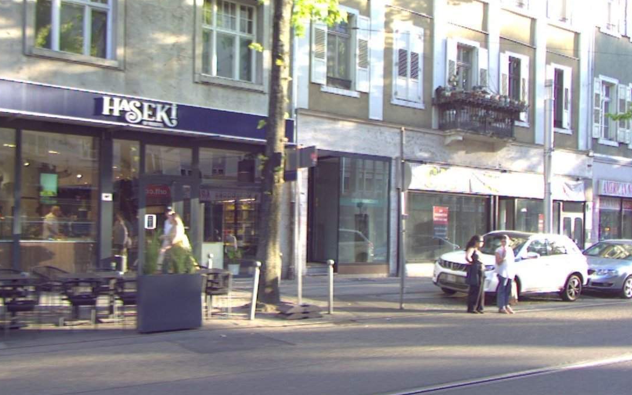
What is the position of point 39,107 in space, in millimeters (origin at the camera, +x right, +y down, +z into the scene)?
(-5525, -1752, 10965)

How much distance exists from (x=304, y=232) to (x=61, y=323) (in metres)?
10.1

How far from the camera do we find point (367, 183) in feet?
62.1

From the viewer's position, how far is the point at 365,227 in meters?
18.9

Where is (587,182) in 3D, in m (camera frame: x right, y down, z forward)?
(10.69, -0.51, 25.38)

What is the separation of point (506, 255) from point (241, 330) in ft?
21.6

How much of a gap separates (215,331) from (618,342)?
223 inches

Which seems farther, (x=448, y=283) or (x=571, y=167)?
(x=571, y=167)

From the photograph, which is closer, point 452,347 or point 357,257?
point 452,347

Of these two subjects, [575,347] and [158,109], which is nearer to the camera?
[575,347]

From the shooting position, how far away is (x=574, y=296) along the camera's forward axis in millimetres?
15733

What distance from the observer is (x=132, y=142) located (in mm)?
15076

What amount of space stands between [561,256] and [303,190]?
21.7 ft

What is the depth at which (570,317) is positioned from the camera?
1119cm

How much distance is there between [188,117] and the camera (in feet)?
42.9

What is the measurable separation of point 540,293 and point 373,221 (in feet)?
16.8

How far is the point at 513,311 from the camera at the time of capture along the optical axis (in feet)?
39.7

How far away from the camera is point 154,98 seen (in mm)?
12562

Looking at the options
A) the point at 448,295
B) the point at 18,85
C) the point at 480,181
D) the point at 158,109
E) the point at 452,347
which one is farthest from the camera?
the point at 480,181

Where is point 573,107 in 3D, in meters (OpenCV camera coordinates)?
(10.01, -3.38, 25.11)

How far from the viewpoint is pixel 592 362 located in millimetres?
7282

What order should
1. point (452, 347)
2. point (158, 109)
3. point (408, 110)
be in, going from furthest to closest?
1. point (408, 110)
2. point (158, 109)
3. point (452, 347)

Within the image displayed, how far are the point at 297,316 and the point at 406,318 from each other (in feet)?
6.23
